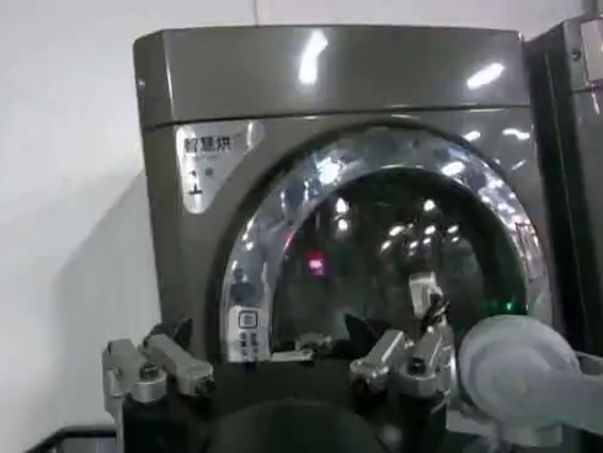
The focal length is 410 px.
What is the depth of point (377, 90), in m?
0.636
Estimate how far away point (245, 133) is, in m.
0.604
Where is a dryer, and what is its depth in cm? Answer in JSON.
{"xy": [345, 186], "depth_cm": 63.1}
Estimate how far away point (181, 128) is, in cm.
59.3
